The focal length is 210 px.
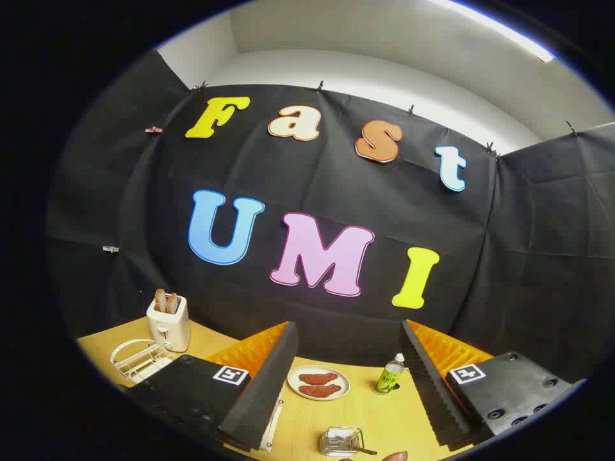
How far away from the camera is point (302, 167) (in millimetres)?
793

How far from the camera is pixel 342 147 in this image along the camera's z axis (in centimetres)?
79.1

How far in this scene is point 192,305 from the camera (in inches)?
30.29

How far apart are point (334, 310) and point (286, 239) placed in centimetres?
35.6

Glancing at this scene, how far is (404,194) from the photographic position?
30.32 inches

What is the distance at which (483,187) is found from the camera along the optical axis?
2.442ft

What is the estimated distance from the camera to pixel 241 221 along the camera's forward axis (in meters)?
0.785

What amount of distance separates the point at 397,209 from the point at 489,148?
2.495ft

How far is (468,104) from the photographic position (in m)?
0.784

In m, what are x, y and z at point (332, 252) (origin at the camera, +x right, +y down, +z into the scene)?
(0.092, 0.093, 0.766)

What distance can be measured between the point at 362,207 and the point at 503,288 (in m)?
0.748

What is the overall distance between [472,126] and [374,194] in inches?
33.13

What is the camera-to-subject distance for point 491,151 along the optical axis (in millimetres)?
745

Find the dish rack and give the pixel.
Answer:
(139, 358)

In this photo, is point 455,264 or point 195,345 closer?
point 195,345

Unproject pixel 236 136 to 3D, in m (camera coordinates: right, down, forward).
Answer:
(-0.340, -0.471, 0.813)

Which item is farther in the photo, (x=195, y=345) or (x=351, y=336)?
(x=351, y=336)
